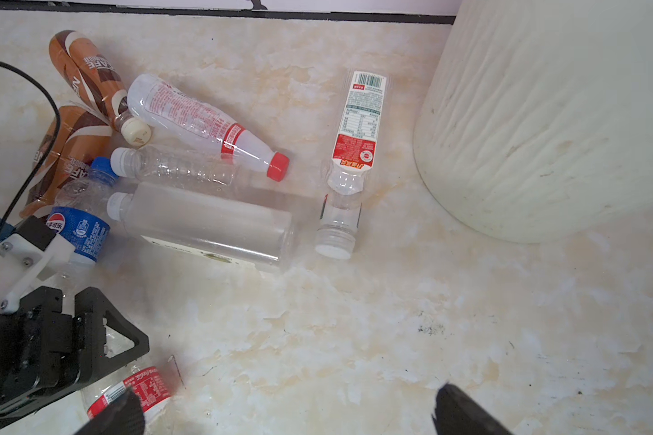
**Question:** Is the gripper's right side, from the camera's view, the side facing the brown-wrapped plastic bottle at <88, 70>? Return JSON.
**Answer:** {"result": "no"}

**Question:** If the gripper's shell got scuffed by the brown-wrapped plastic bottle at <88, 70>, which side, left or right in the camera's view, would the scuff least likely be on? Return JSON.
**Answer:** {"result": "right"}

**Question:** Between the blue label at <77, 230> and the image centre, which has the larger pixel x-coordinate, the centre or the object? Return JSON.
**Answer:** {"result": "the centre"}

